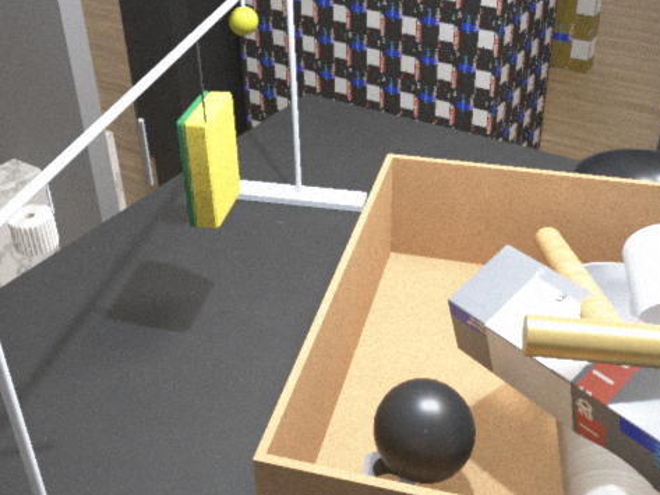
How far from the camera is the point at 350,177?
3.318ft

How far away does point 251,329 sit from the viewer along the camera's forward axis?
777 millimetres

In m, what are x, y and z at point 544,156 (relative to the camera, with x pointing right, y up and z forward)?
(0.280, 0.118, 1.044)

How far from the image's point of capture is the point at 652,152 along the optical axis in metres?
0.949

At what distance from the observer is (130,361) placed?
0.744 metres

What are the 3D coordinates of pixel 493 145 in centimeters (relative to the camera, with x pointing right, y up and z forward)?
(21.9, 13.7, 107.3)

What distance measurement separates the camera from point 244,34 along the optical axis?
695 mm

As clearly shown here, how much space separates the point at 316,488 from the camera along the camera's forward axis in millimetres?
495

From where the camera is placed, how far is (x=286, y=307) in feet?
2.635

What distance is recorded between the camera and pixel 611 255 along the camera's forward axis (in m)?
0.802

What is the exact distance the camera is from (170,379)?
72.3 centimetres

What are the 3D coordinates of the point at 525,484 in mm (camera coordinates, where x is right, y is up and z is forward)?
(147, -177, 621)
